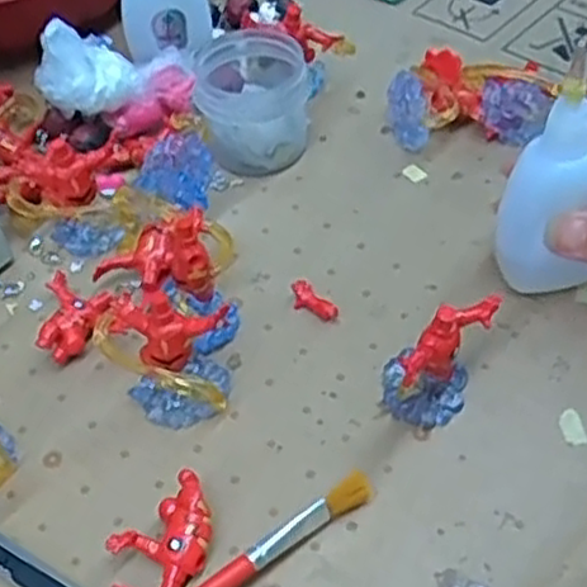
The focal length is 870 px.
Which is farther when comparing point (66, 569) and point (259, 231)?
point (259, 231)

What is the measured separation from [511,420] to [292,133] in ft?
0.585

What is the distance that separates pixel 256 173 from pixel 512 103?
123mm

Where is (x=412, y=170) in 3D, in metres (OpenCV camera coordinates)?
(0.056, -0.058, 0.420)

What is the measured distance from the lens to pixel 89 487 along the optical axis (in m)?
0.319

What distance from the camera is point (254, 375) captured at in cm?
34.8

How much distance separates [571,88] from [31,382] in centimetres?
23.5

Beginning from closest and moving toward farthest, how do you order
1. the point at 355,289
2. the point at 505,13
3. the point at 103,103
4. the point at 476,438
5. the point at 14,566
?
1. the point at 14,566
2. the point at 476,438
3. the point at 355,289
4. the point at 103,103
5. the point at 505,13

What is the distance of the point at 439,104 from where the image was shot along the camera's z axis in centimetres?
42.5

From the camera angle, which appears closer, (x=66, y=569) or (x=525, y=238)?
(x=66, y=569)

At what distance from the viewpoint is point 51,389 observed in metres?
0.349

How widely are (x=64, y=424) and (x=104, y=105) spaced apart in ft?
0.540

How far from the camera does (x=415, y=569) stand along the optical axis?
29.0 centimetres

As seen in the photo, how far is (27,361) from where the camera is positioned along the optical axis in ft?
1.176

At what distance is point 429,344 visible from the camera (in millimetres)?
302

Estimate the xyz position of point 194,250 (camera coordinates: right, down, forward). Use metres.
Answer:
(-0.039, -0.017, 0.337)

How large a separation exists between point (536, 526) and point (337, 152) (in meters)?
0.212

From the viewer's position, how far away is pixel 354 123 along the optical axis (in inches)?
17.73

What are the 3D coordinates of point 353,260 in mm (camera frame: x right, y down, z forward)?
(26, -14, 386)

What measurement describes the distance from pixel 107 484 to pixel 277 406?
0.072m

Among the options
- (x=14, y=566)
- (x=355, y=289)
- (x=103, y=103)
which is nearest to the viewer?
(x=14, y=566)

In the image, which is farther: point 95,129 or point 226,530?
point 95,129

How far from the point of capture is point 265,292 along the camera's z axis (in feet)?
1.238
